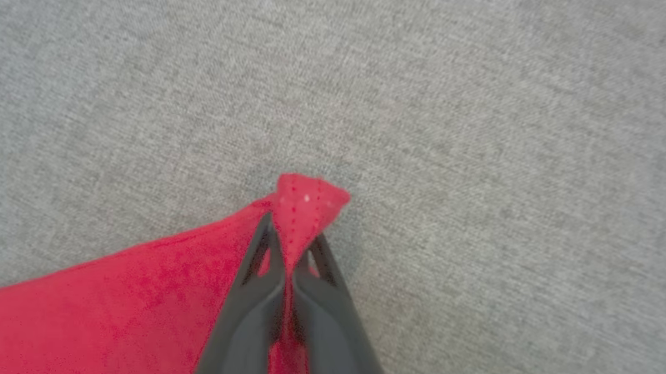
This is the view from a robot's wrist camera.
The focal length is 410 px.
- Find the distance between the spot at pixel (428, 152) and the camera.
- 0.130m.
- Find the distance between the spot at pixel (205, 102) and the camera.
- 0.129m.
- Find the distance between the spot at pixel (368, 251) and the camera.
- 0.125m.
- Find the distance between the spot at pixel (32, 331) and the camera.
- 0.112m.
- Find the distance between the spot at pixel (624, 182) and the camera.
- 0.132m.
